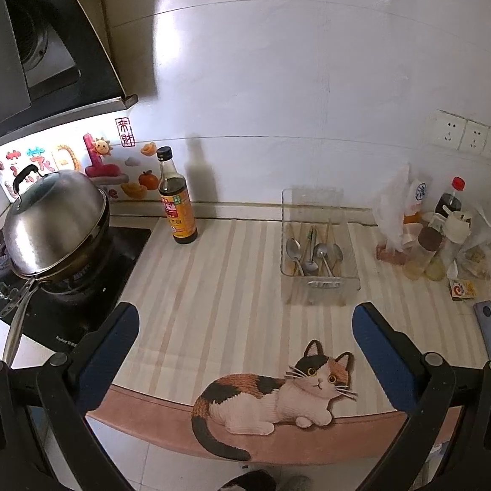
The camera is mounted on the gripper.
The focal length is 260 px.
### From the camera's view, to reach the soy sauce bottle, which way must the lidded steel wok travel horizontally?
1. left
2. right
2

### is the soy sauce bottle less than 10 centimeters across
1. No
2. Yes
2

